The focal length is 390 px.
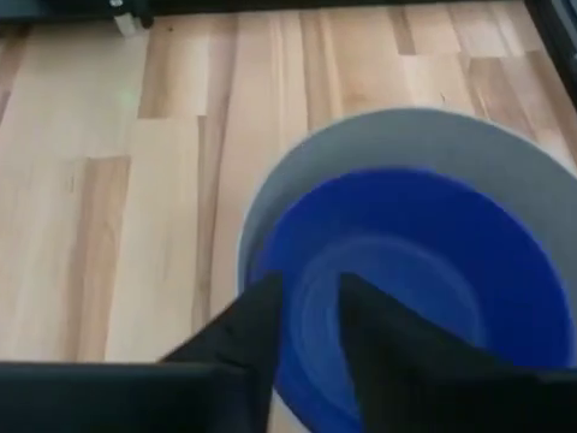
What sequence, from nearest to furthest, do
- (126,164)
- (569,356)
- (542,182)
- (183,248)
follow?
(569,356), (542,182), (183,248), (126,164)

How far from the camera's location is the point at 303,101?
10.47 inches

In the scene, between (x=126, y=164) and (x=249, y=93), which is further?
(x=249, y=93)

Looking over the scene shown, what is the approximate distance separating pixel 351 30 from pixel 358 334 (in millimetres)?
270

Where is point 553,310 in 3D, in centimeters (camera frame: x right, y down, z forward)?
(10.3, 3.7, 15.3)

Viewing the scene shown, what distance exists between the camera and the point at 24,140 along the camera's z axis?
253 millimetres

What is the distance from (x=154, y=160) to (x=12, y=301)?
11.2cm

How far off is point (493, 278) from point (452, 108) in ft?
0.45

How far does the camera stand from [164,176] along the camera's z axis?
24.1 cm

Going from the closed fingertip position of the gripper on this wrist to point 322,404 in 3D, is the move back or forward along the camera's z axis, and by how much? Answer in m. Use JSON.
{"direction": "forward", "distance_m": 0.034}

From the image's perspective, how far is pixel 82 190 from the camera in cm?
23.6

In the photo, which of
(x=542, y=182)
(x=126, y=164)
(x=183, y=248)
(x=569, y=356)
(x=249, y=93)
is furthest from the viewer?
(x=249, y=93)

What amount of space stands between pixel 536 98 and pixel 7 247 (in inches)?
13.75

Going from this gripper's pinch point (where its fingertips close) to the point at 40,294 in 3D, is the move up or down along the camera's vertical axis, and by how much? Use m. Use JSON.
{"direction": "down", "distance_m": 0.024}

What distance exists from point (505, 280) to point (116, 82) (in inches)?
10.68

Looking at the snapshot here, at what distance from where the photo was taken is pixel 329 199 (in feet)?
0.57

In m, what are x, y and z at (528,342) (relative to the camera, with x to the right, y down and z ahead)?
(0.095, 0.050, 0.155)

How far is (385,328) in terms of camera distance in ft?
0.24

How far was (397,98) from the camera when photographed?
26.7 centimetres

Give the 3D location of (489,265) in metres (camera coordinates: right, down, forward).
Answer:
(0.089, 0.021, 0.173)

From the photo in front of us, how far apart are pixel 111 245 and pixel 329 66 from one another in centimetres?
19.0

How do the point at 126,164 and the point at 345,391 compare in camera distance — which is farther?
the point at 126,164

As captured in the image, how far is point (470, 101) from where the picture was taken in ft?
0.87

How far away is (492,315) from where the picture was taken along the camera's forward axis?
170 millimetres

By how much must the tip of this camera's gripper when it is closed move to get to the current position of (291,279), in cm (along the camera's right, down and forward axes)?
(-0.7, 0.8, 5.8)

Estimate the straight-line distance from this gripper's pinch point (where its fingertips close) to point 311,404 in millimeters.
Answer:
58
